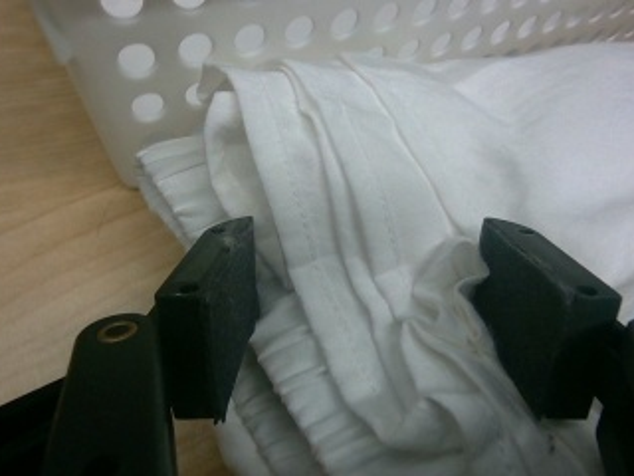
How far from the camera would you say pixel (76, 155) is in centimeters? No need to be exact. ~15 centimetres
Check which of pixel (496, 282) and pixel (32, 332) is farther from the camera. pixel (32, 332)
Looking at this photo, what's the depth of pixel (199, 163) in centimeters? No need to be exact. ~13 centimetres
